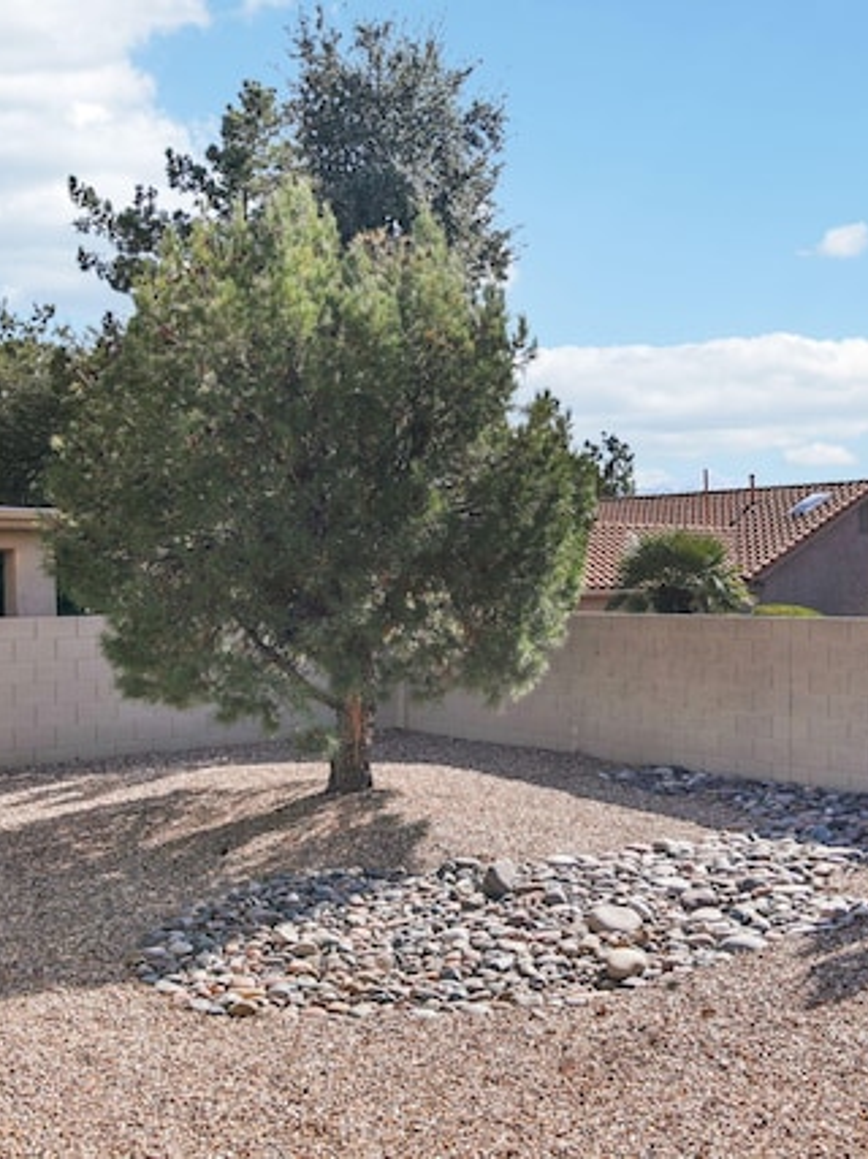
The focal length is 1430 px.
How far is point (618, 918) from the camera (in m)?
7.16
